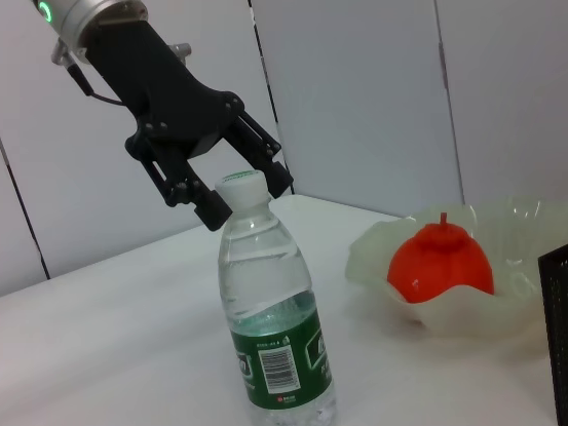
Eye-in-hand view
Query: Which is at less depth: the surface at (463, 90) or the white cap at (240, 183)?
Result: The white cap at (240, 183), it seems.
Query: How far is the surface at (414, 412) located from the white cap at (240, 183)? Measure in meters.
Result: I'd say 0.194 meters.
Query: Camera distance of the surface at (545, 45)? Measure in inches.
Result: It's about 21.0 inches away.
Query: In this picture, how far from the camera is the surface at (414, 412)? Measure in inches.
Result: About 16.5 inches.
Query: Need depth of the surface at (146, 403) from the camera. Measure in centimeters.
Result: Roughly 50.8 centimeters.
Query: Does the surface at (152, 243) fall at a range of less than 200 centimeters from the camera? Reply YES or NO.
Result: YES
